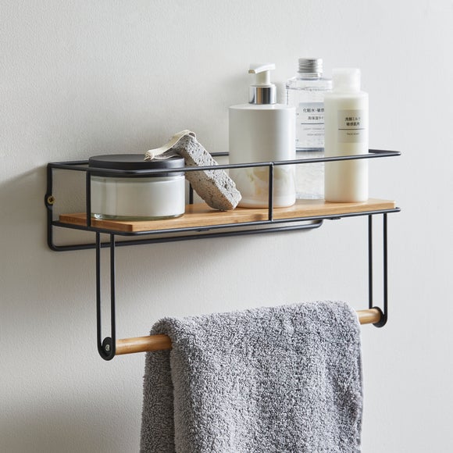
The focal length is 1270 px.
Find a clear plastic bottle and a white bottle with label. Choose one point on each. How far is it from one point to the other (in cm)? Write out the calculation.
Clear plastic bottle: at (309, 123), depth ≈ 154.8 cm
White bottle with label: at (263, 143), depth ≈ 146.3 cm
Difference across the image ≈ 6.6 cm
Depth difference = 154.8 - 146.3 = 8.5 cm
Distance = √(difference across the image² + depth difference²) = √(6.6² + 8.5²) = 10.8 cm
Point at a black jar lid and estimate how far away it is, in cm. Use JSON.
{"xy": [133, 165], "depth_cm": 134.5}
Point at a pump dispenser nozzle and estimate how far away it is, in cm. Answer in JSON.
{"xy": [262, 84], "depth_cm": 147.6}
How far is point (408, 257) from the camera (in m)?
1.783
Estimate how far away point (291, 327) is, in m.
1.506
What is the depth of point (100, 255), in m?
1.450
